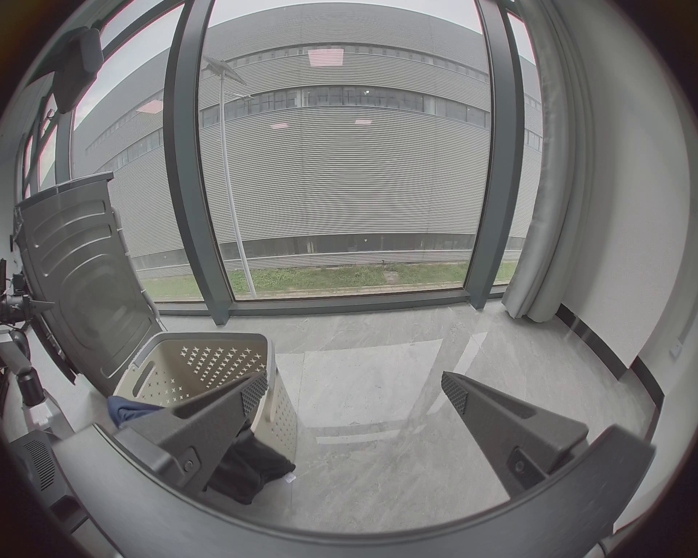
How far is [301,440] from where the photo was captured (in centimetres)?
46.0

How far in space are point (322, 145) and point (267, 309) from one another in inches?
33.70

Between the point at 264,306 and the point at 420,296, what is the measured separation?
896mm

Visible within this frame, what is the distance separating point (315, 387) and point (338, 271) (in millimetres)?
578

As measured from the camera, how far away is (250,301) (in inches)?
40.57

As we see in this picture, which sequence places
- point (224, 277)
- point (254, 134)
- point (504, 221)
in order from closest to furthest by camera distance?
1. point (254, 134)
2. point (504, 221)
3. point (224, 277)

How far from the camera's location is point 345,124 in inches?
26.16

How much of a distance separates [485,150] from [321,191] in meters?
0.881

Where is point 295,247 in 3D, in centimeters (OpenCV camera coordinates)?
(-27.0, -15.7, 91.6)

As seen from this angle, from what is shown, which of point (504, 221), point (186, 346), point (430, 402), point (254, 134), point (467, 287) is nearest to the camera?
point (186, 346)

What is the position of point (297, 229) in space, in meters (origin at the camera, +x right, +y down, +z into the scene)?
(-0.247, -0.238, 0.873)

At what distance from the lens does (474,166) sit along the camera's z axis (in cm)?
77.4

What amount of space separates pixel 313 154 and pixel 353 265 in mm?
567

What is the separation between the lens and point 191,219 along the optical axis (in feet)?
2.154

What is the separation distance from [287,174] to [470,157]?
2.947 ft

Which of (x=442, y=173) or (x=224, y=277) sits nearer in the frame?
(x=442, y=173)

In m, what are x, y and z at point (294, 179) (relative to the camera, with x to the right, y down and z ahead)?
(-0.241, -0.440, 0.761)

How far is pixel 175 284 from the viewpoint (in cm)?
92.2

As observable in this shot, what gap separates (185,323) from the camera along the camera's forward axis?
0.902 meters

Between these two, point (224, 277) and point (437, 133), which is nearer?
point (437, 133)

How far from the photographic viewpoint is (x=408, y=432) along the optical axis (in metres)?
0.477

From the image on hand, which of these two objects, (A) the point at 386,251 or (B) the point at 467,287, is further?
(B) the point at 467,287

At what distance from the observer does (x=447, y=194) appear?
33.25 inches
